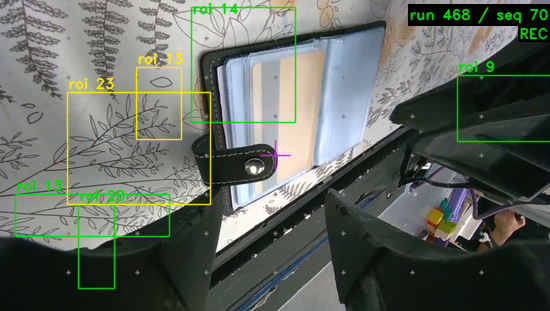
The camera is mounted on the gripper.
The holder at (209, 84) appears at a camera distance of 5.2 inches.
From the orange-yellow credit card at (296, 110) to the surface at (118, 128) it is 3.9 inches.
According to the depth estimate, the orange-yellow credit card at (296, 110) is 6.9 inches from the camera.
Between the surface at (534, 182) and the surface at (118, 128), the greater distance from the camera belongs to the surface at (534, 182).
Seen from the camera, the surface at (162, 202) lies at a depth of 5.9 inches.
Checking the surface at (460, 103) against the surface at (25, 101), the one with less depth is the surface at (25, 101).
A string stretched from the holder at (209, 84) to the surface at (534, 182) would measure 7.8 inches.
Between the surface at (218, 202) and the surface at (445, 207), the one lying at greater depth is the surface at (445, 207).
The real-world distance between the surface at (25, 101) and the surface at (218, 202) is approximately 3.2 inches.
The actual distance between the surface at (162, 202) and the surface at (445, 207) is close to 33.6 inches.
